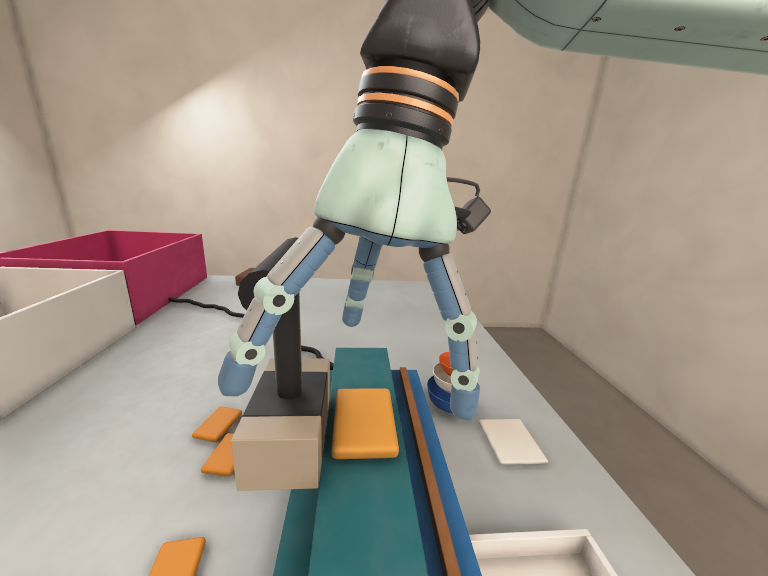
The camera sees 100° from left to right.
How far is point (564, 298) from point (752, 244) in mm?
1302

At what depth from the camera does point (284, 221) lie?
250.8 centimetres

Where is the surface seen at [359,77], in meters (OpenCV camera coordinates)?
(-0.171, -1.468, 2.235)

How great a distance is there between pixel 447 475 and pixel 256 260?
2.442m

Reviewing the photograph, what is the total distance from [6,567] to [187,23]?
2.746 metres

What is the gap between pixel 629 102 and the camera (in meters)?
2.104

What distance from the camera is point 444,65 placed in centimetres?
16.3

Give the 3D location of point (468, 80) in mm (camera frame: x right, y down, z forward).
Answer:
(46, -113, 175)

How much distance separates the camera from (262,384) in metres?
0.471

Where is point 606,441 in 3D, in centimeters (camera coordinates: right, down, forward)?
(116.8, 80.5, 168.1)

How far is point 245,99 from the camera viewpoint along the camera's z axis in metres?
2.221

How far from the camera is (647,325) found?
6.343 feet

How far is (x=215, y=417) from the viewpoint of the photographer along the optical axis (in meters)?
0.685

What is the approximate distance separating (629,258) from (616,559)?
210.8cm

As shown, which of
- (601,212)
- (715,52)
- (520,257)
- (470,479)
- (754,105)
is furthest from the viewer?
(520,257)

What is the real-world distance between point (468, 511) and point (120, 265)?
1178mm

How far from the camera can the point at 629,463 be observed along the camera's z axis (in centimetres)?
155.3

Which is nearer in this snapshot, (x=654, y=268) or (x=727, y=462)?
(x=727, y=462)

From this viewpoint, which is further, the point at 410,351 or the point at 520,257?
the point at 520,257

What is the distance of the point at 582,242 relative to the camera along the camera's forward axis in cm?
250.3

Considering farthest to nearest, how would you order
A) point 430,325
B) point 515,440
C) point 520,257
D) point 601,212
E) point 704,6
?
point 520,257 > point 601,212 > point 430,325 > point 515,440 > point 704,6

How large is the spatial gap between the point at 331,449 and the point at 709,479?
201.3 cm

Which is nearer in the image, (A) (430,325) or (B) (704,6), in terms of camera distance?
(B) (704,6)
